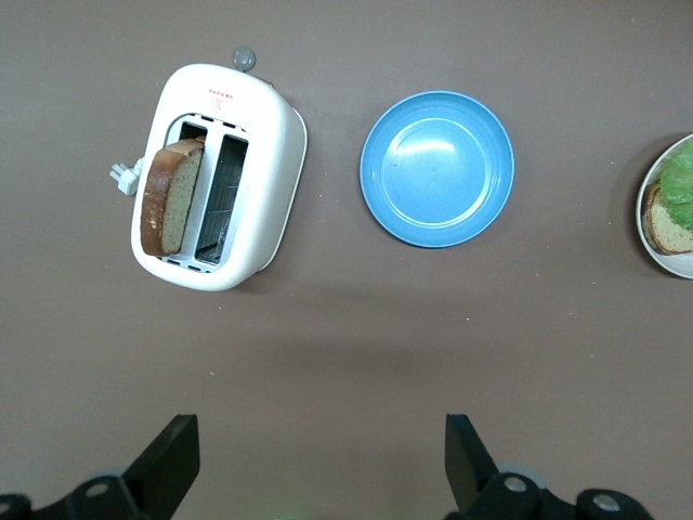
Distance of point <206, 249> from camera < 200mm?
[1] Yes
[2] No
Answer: 2
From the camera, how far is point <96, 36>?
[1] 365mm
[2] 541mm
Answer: 2
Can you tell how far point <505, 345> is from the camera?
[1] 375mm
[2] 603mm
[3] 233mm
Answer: 2
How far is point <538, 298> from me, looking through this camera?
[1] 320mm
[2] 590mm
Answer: 2
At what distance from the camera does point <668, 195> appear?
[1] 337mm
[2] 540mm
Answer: 2
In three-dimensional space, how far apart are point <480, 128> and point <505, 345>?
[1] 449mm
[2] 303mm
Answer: 2
